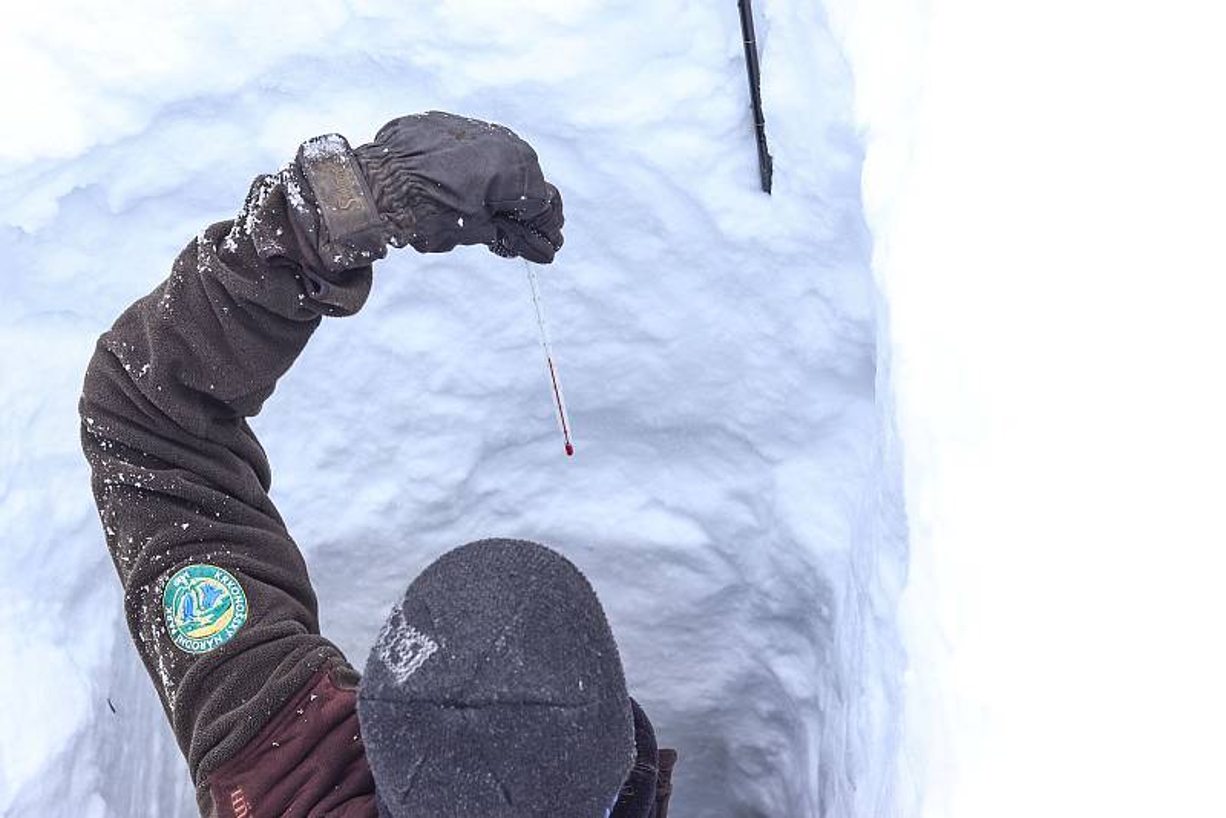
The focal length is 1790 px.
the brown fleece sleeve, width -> 0.14 meters
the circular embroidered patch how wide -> 0.07 meters
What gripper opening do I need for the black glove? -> 0.11 meters
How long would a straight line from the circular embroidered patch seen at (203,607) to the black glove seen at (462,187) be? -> 0.38 meters
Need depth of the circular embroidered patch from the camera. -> 1.37 meters
